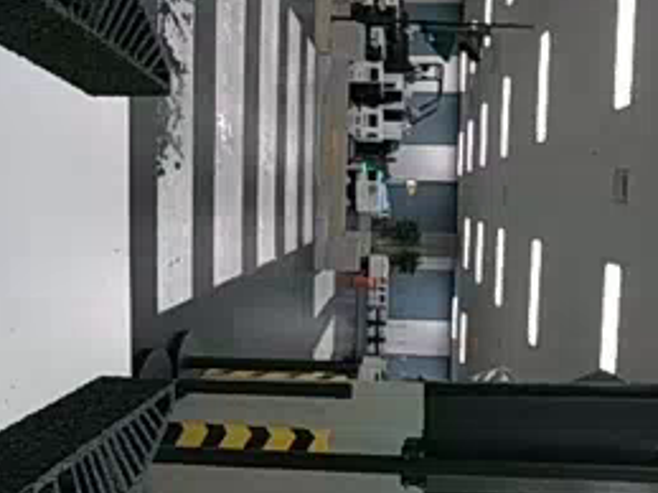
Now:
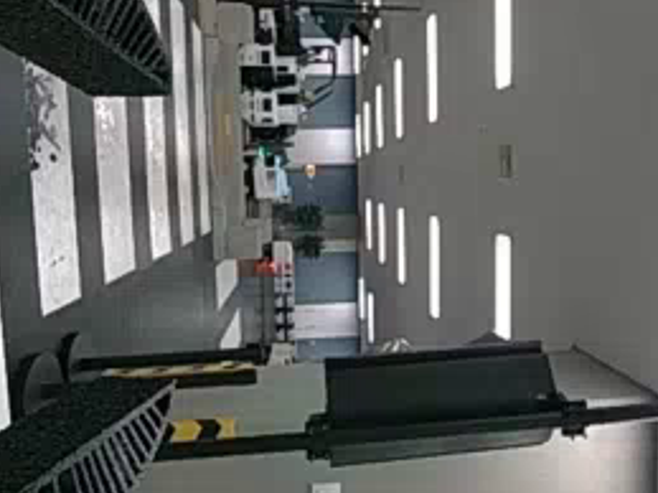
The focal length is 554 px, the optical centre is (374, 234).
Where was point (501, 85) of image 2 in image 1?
[620, 105]
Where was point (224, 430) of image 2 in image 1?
[317, 444]
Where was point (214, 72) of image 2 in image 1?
[325, 88]
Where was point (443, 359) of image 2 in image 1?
[550, 395]
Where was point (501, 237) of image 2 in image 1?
[611, 266]
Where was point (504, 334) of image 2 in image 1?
[612, 370]
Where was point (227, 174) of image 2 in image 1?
[331, 186]
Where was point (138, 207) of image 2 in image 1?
[248, 215]
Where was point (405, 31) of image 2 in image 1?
[516, 49]
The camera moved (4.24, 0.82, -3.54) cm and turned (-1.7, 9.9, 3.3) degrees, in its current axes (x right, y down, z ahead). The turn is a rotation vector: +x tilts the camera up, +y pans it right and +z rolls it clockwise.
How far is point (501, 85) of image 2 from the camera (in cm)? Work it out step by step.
Match in image 1: (620, 105)
Lens distortion: small
With the camera's turn undone = (620, 105) rotated by (1.7, -9.9, -3.3) degrees = (506, 85)
Shift in x = 506 − 501 = 5 px, too small to triangulate
Estimated depth ≈ 437.5 cm
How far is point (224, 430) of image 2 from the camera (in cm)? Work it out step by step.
Match in image 1: (317, 444)
Lens distortion: small
With the camera's turn undone = (317, 444) rotated by (1.7, -9.9, -3.3) degrees = (231, 437)
Shift in x = 231 − 224 = 7 px, too small to triangulate
Estimated depth ≈ 230.8 cm
